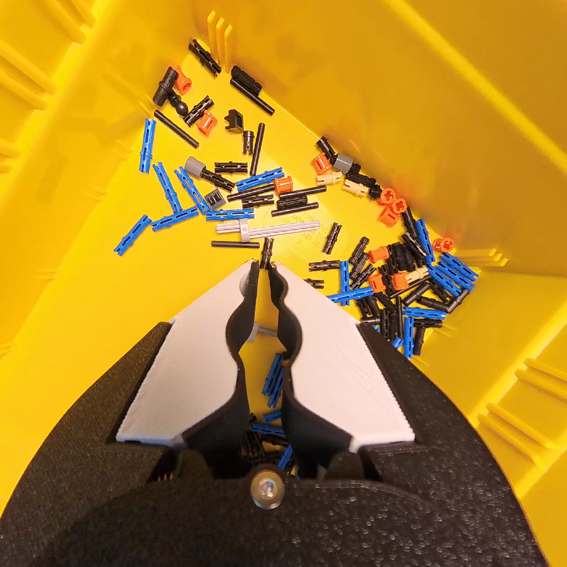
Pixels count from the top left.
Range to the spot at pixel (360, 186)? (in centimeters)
15.2cm
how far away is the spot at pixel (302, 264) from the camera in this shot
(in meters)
0.157m
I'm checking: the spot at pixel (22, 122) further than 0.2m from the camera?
No
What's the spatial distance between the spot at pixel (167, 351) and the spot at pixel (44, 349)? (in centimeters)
11.6cm
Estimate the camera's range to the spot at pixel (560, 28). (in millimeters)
64mm
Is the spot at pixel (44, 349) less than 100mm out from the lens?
No
